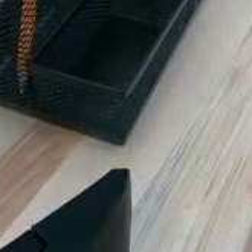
- From this vantage point, how far off is the spot at (127, 29)? A rough figure will do. Tell me briefly.
- Approximately 320 mm.
- Is the spot at (37, 229) or is the spot at (211, 141) the farther one from the camera? Tell me briefly.
- The spot at (211, 141) lies farther out.
- What is the distance between the spot at (37, 229) and the spot at (17, 141), measured point to point? A rough figure will do. Tell me briefly.
- They're about 187 mm apart.
- From where this photo was taken, how far away is the spot at (144, 147)? A rough figure will do. Tell me briefly.
- Roughly 258 mm.
- If I'm looking through this camera, how far away is the spot at (222, 191)? A rough figure will do. Tell me briefly.
- It's roughly 239 mm from the lens.
